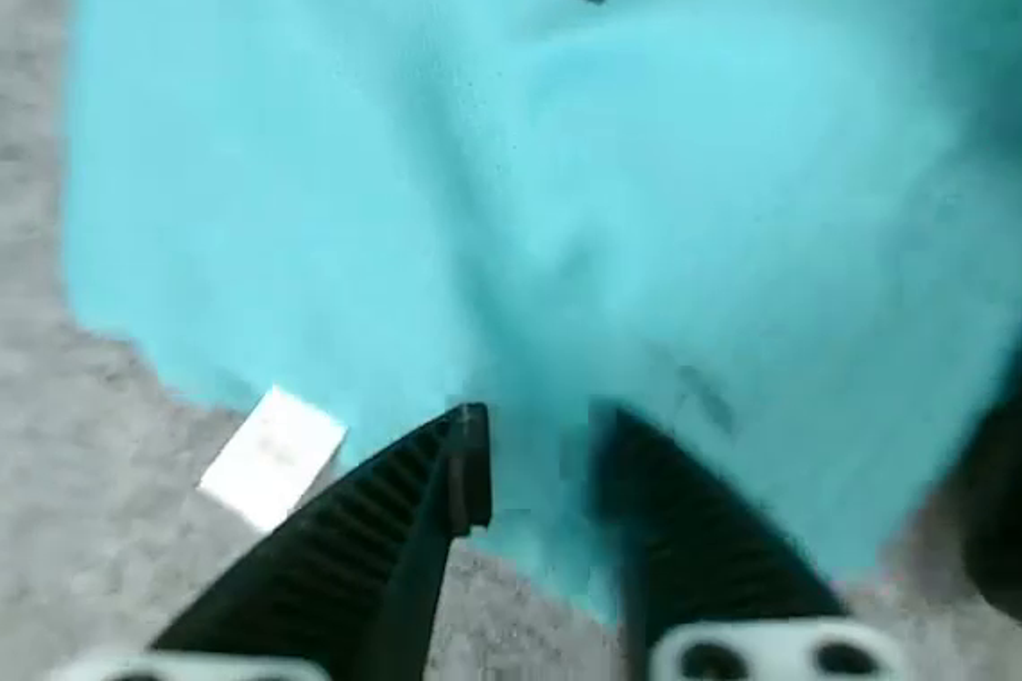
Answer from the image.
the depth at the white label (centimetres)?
Depth: 14.9 centimetres.

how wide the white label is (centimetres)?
Best guess: 1.7 centimetres.

